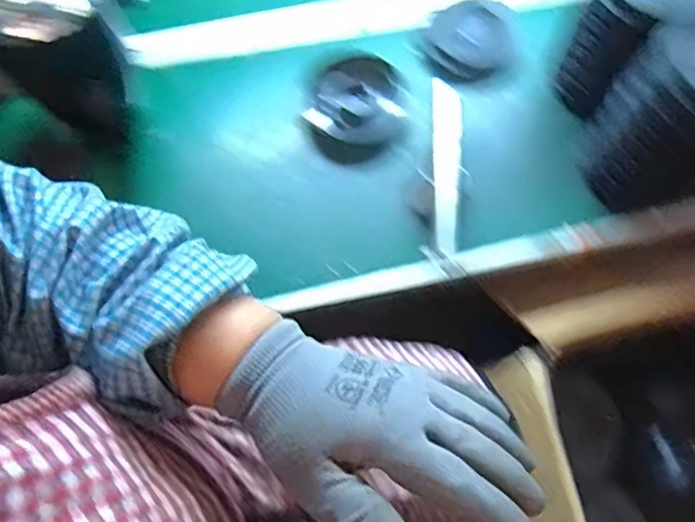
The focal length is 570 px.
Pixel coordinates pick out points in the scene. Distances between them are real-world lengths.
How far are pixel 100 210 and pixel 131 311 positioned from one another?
0.07 meters

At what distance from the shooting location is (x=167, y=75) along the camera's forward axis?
0.68m

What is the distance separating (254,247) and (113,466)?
1.239 feet

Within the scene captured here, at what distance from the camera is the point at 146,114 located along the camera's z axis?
64.9 centimetres

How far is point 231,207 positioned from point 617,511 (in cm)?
55.1

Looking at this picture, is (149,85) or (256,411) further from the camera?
(149,85)

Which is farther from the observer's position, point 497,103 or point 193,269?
point 497,103

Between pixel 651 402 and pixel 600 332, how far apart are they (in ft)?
0.48

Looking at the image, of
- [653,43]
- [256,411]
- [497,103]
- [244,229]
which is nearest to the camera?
[256,411]

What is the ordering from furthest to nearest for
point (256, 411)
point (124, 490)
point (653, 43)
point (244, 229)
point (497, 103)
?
point (497, 103)
point (244, 229)
point (653, 43)
point (256, 411)
point (124, 490)

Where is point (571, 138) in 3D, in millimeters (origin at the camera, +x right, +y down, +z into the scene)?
(268, -146, 672)

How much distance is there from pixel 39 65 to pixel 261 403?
0.45m

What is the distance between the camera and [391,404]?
11.11 inches

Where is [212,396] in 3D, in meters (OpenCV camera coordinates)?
(-0.068, 0.068, 0.295)

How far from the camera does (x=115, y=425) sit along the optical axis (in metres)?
0.29

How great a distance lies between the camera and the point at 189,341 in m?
0.30

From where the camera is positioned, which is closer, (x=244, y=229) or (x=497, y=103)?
(x=244, y=229)

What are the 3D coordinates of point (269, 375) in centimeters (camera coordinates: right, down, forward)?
(-3.9, 5.7, 29.2)

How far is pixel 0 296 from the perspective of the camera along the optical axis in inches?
11.75

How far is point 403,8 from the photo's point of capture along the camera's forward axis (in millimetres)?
722

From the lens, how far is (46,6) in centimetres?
51.5

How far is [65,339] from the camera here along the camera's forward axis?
0.29m

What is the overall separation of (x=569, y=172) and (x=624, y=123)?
0.10m
